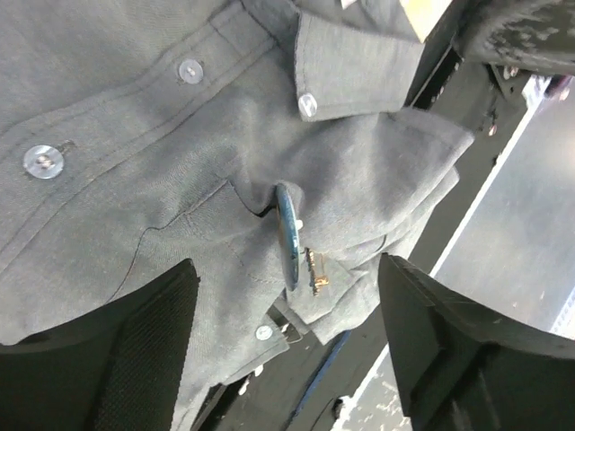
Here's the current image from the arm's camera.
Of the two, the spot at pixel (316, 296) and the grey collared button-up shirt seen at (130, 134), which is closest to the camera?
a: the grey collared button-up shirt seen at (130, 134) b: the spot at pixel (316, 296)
a
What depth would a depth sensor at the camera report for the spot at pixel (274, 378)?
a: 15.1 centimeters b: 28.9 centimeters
b
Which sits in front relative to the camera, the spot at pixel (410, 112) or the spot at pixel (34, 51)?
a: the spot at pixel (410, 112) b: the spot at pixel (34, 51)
b
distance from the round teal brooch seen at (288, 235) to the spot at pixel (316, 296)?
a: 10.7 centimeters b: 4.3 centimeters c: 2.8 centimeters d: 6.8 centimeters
a
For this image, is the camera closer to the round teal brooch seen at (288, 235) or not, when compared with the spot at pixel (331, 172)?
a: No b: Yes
b
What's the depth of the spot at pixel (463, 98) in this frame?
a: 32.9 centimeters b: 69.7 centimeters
a
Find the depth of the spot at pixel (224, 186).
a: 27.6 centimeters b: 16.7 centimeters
b
